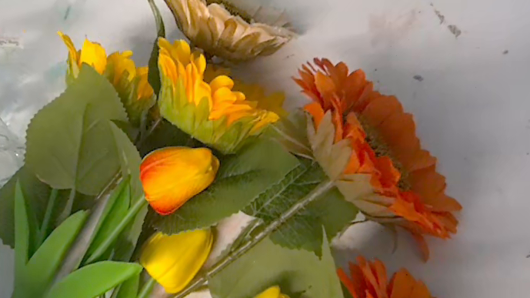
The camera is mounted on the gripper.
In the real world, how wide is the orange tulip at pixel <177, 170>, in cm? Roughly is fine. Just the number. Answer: 3
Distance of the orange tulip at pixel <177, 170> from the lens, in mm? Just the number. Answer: 285
